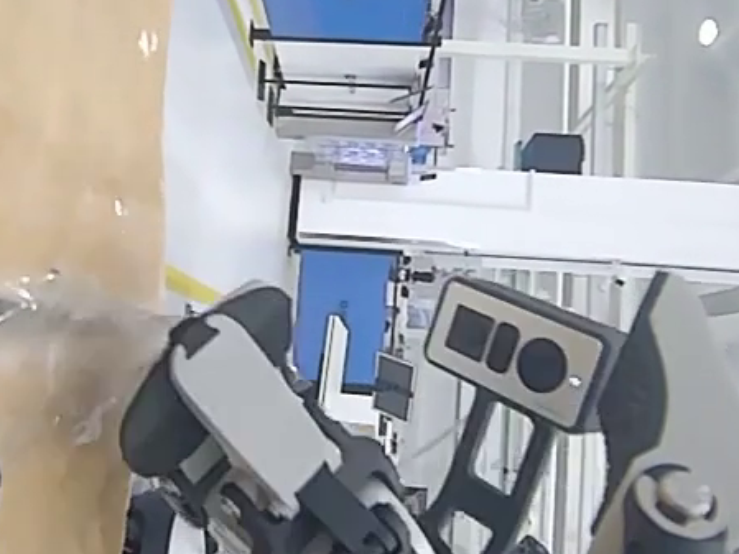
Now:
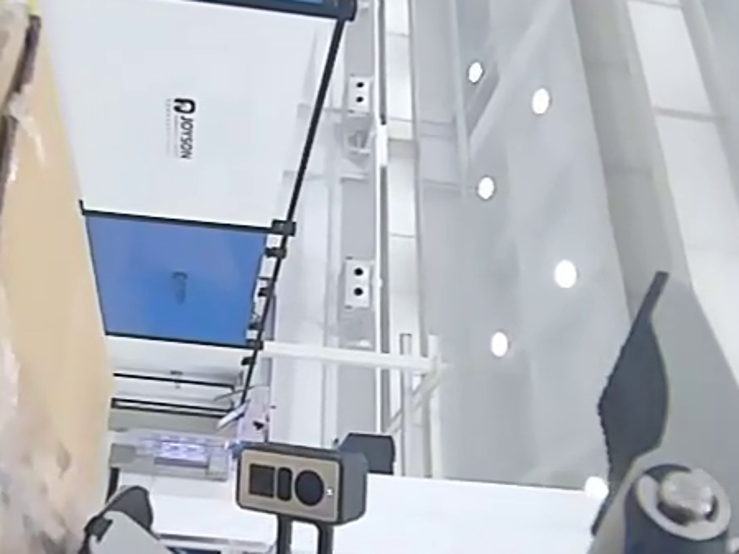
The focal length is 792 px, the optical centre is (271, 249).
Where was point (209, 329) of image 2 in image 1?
[382, 27]
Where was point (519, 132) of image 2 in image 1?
out of view
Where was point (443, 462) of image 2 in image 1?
[637, 160]
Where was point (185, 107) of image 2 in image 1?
out of view
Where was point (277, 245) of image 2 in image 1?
out of view
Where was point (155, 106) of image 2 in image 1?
out of view
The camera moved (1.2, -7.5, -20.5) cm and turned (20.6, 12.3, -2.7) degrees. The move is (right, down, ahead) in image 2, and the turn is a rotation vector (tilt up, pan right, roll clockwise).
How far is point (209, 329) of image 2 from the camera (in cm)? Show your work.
In image 1: (382, 27)
Lens distortion: small
With the camera's turn undone = (382, 27) rotated by (-20.6, -12.3, 2.7) degrees = (212, 320)
Shift in y = 320 - 329 = -9 px, too small to triangulate
Estimated depth ≈ 505.2 cm
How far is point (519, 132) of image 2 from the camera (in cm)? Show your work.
In image 1: out of view, so can't triangulate
Estimated depth ≈ 722.2 cm
